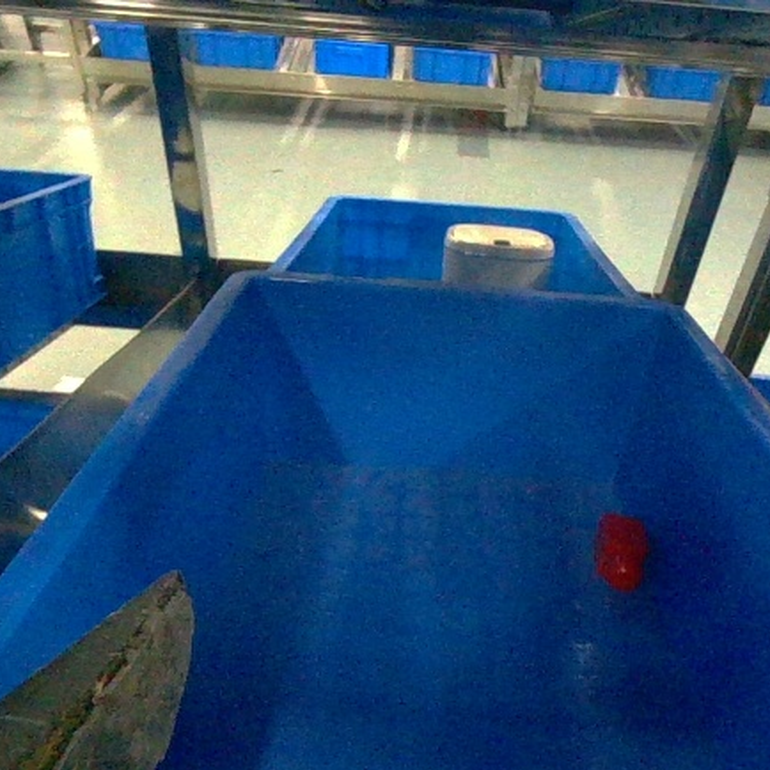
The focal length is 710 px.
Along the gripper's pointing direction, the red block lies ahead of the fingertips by 336mm.
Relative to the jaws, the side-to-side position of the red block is 132mm right.
